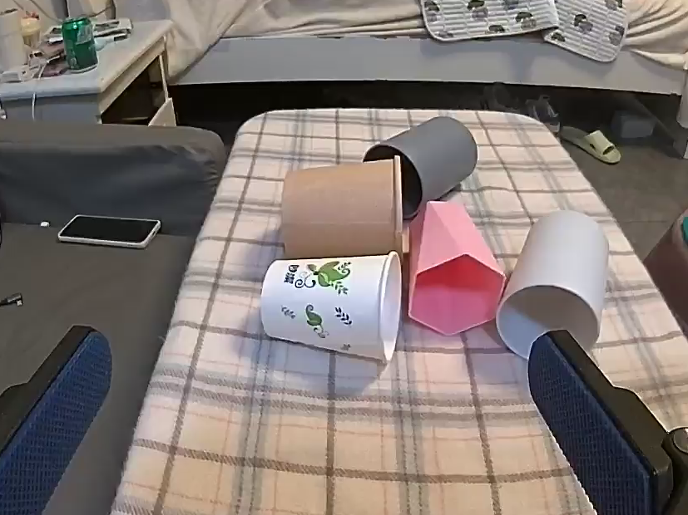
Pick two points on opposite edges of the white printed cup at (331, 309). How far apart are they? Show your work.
Actual size ≈ 5.8 cm
Edge pixels: (331, 257), (331, 350)
Size in pixels = 350 - 257 = 93 px
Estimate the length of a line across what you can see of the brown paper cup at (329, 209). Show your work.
Actual size ≈ 8.7 cm
Edge pixels: (282, 212), (401, 206)
Size in pixels = √((401 - 282)² + (212 - 206)²) = 119 px
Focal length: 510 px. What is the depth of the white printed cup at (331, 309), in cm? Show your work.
Depth = focal length · actual size / size in pixels = 510 · 5.8 / 93 = 31.8 cm
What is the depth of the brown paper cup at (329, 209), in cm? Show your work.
Depth = focal length · actual size / size in pixels = 510 · 8.7 / 119 = 37.3 cm
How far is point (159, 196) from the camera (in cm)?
77.5
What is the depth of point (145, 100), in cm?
133.9
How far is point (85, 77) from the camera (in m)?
0.94
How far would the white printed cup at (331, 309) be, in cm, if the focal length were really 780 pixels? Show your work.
Depth = focal length · actual size / size in pixels = 780 · 5.8 / 93 = 48.6 cm
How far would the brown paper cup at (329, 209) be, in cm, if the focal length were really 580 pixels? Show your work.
Depth = focal length · actual size / size in pixels = 580 · 8.7 / 119 = 42.4 cm
